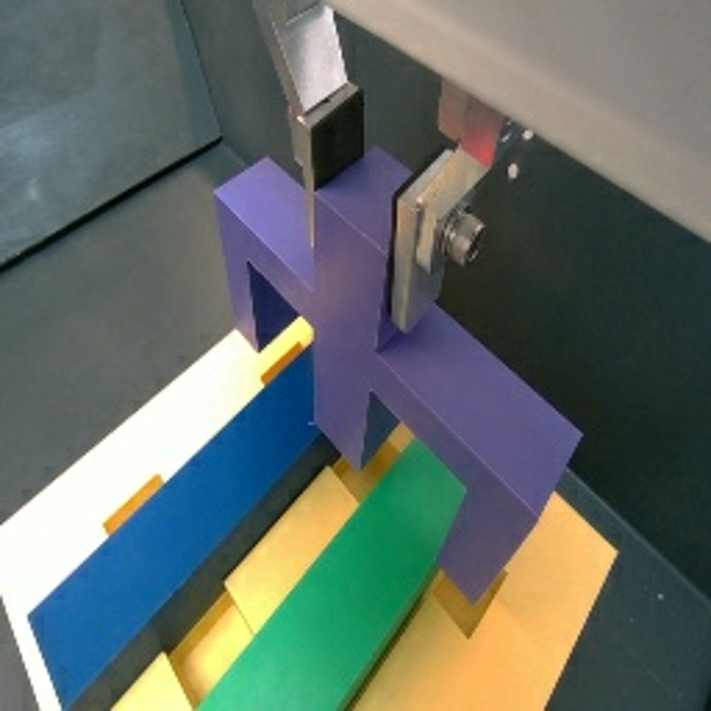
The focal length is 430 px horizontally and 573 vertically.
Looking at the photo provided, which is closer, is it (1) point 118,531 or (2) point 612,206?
(1) point 118,531

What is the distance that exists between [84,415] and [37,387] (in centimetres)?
4.7

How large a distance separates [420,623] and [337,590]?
0.05 metres

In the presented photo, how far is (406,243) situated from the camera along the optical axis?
116 millimetres

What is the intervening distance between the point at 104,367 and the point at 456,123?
320mm

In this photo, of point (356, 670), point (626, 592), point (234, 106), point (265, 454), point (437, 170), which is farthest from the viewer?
point (234, 106)

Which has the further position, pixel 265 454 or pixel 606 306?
pixel 606 306

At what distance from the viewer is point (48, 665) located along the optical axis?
169mm

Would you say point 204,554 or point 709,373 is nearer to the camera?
point 204,554

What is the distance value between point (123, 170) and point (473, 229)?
0.43 meters

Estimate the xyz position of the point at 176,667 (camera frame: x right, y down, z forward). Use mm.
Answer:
(-82, 112, 205)

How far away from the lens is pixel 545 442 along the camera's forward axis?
0.14m

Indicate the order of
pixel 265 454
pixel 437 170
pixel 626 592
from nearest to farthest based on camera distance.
1. pixel 437 170
2. pixel 265 454
3. pixel 626 592

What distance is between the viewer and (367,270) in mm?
133

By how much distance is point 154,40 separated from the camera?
45.5 cm

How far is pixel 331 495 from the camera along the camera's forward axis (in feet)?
0.76

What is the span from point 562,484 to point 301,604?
20.4cm

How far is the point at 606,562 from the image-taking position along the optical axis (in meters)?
0.22

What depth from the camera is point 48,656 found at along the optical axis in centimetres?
17.0

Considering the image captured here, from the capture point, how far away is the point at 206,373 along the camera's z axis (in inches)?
10.66

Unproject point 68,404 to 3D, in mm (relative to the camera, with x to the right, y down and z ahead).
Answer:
(-209, 28, 321)

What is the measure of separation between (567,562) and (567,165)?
166 mm

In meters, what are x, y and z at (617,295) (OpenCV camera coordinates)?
(0.159, -0.026, 0.253)
